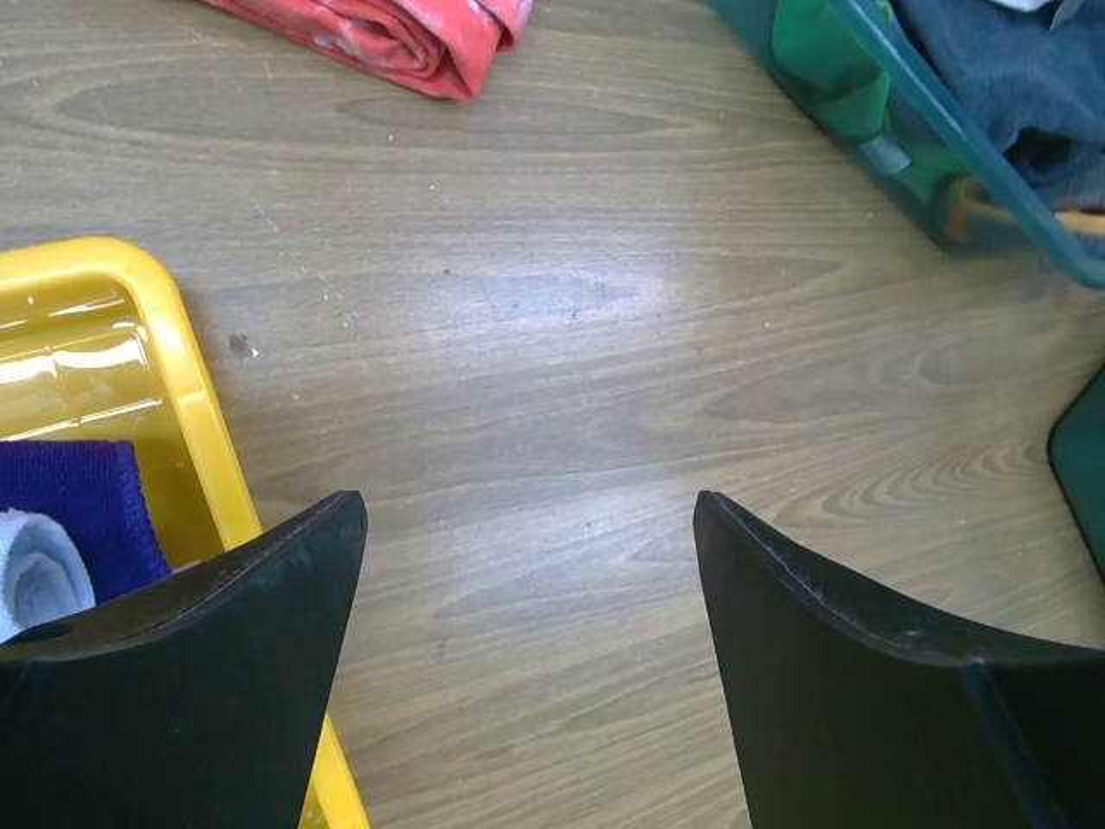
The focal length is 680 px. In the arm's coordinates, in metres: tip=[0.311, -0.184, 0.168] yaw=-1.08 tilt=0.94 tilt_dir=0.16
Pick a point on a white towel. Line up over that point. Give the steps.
White towel: pixel (44, 577)
Where the gripper would land: (397, 463)
Error right in the picture ≈ -0.108 m
Error up in the picture ≈ -0.023 m
Picture right, in the arm's axes = (cos(yaw), sin(yaw)) = (cos(-1.08), sin(-1.08)) = (0.471, -0.882)
Picture up, in the arm's axes = (-sin(yaw), cos(yaw)) = (0.882, 0.471)
Move = error right × picture right + error up × picture up = -0.108 × (0.471, -0.882) + (-0.023) × (0.882, 0.471) = (-0.071, 0.084) m
Target = tip + move = (0.311, -0.184) + (-0.071, 0.084) = (0.240, -0.100) m
Distance to move = √((-0.071)² + 0.084²) = 0.110 m
Already lined up (within 0.02 m)? 0.110 ≥ 0.02, so no
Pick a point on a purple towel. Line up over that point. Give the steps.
Purple towel: pixel (78, 482)
Where the gripper would land: (397, 463)
Error right in the picture ≈ -0.102 m
Error up in the picture ≈ 0.001 m
Picture right, in the arm's axes = (cos(yaw), sin(yaw)) = (cos(-1.08), sin(-1.08)) = (0.471, -0.882)
Picture up, in the arm's axes = (-sin(yaw), cos(yaw)) = (0.882, 0.471)
Move = error right × picture right + error up × picture up = -0.102 × (0.471, -0.882) + 0.001 × (0.882, 0.471) = (-0.047, 0.090) m
Target = tip + move = (0.311, -0.184) + (-0.047, 0.090) = (0.264, -0.094) m
Distance to move = √((-0.047)² + 0.090²) = 0.102 m
Already lined up (within 0.02 m)? 0.102 ≥ 0.02, so no
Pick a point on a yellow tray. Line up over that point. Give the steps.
Yellow tray: pixel (101, 363)
Where the gripper would land: (397, 463)
Error right in the picture ≈ -0.106 m
Error up in the picture ≈ 0.040 m
Picture right, in the arm's axes = (cos(yaw), sin(yaw)) = (cos(-1.08), sin(-1.08)) = (0.471, -0.882)
Picture up, in the arm's axes = (-sin(yaw), cos(yaw)) = (0.882, 0.471)
Move = error right × picture right + error up × picture up = -0.106 × (0.471, -0.882) + 0.040 × (0.882, 0.471) = (-0.015, 0.112) m
Target = tip + move = (0.311, -0.184) + (-0.015, 0.112) = (0.296, -0.072) m
Distance to move = √((-0.015)² + 0.112²) = 0.113 m
Already lined up (within 0.02 m)? 0.113 ≥ 0.02, so no
